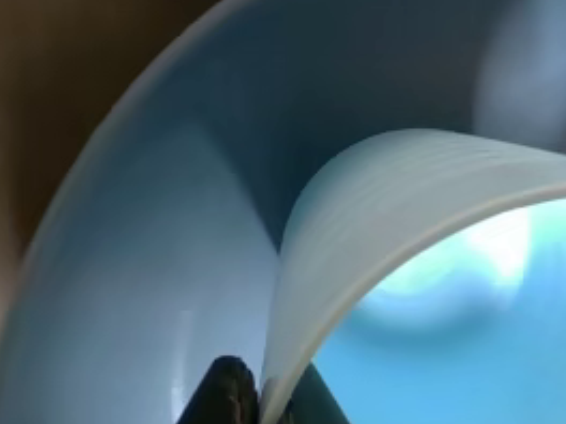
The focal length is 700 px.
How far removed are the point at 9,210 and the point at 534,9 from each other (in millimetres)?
121

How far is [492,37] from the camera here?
0.15 meters

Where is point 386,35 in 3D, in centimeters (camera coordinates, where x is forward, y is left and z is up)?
(14.2, -2.1, 3.7)

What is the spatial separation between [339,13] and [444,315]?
7.4cm

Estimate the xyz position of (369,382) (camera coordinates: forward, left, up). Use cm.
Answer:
(15.5, -1.9, -3.6)

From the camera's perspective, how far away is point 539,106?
0.543 ft

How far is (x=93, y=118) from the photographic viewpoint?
5.94 inches

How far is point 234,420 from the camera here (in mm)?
77

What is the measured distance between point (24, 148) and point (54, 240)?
48mm

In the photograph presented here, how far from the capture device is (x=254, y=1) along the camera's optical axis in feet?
0.39

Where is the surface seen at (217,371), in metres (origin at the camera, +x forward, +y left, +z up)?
(0.089, 0.008, -0.020)

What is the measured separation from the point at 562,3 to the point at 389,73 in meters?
0.04

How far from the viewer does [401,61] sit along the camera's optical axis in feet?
0.49

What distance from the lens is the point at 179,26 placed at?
15.6 cm

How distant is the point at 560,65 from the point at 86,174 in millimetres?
111

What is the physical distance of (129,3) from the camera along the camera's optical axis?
0.15 m

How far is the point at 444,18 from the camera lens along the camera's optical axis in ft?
0.48

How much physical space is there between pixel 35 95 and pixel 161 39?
3.1cm
